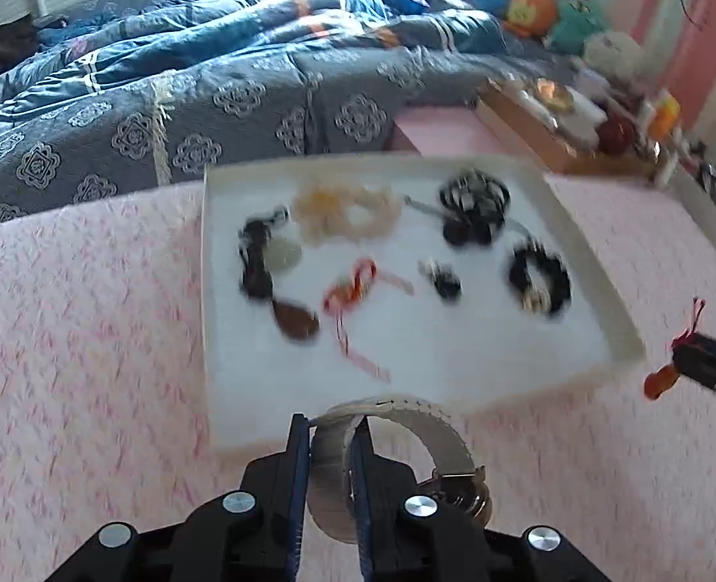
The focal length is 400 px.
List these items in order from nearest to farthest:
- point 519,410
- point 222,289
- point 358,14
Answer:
point 519,410, point 222,289, point 358,14

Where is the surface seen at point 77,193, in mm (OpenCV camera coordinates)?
(-456, -173, 535)

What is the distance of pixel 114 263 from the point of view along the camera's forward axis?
29.3cm

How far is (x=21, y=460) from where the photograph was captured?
18.7 cm

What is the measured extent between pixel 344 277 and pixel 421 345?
78 millimetres

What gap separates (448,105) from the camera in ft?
2.242

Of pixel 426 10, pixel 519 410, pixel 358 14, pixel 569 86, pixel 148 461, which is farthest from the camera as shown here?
pixel 426 10

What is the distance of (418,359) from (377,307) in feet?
0.160

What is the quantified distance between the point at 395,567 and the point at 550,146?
625mm

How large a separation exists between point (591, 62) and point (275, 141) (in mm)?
851

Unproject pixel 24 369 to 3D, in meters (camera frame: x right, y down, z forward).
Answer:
(-0.255, 0.054, 0.226)

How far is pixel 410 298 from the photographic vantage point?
30.4cm

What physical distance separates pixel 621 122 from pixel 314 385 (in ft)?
2.089

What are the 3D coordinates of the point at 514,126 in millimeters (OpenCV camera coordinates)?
(265, -280, 603)

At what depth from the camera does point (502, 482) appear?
23.0 cm

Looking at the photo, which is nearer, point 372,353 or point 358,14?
point 372,353

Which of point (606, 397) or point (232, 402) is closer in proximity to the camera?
point (232, 402)

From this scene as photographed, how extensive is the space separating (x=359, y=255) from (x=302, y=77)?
1.420 ft

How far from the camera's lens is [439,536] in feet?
0.206

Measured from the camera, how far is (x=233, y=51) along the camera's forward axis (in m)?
0.964

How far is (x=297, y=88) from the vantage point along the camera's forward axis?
584mm

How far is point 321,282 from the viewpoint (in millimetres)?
302

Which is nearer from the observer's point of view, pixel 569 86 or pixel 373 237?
pixel 373 237
